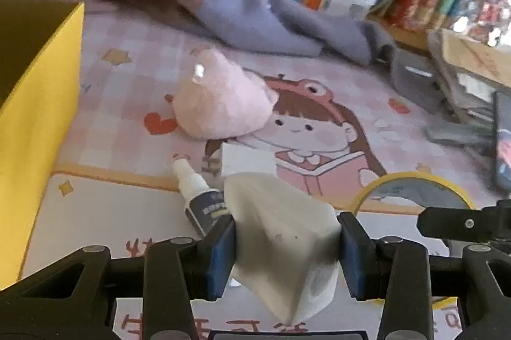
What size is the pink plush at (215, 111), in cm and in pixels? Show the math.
Actual size ≈ 7.8 cm
Edge pixels: (198, 138), (243, 70)
Size in pixels = √((243 − 198)² + (138 − 70)²) = 82 px
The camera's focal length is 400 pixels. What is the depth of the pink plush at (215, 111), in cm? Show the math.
Depth = focal length × actual size / size in pixels = 400 × 7.8 / 82 = 38.0 cm
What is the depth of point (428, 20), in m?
0.77
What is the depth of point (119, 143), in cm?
35.0
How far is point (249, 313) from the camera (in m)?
0.27
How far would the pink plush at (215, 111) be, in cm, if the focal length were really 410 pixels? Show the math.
Depth = focal length × actual size / size in pixels = 410 × 7.8 / 82 = 39.0 cm
